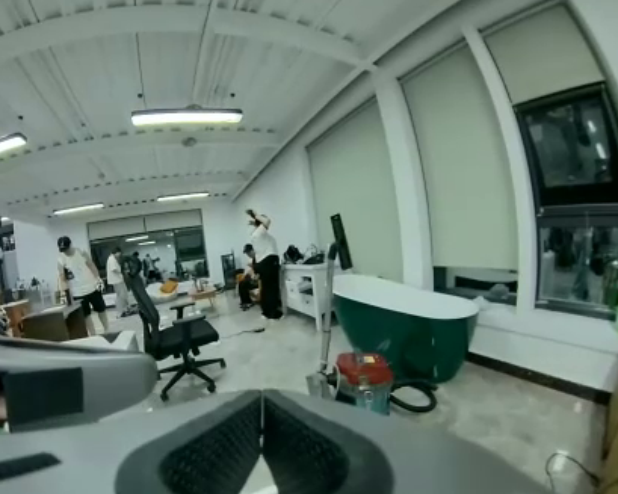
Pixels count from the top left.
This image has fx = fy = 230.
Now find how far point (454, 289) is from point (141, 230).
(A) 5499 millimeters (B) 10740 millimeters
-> A
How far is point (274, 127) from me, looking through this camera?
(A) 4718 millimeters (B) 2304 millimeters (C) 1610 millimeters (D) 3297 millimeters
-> D
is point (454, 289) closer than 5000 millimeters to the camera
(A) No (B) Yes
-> B
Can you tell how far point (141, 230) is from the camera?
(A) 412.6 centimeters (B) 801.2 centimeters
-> A
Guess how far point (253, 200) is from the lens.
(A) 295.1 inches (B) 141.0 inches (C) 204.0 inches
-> C
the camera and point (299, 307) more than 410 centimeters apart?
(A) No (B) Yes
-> A
